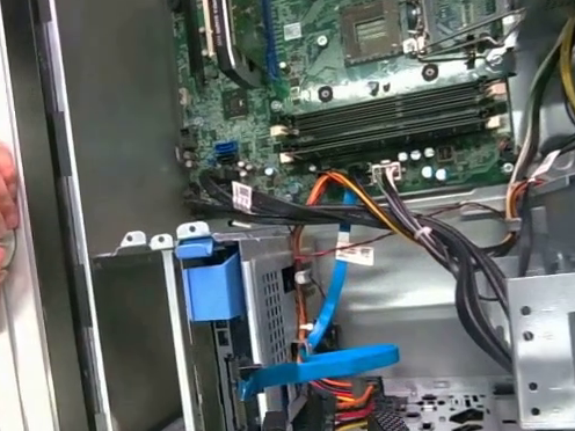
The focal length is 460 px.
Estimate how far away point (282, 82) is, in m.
0.35
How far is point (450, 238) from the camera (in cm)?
26.8
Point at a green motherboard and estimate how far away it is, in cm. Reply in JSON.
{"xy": [357, 73], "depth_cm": 33.5}
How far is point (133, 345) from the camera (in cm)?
28.5
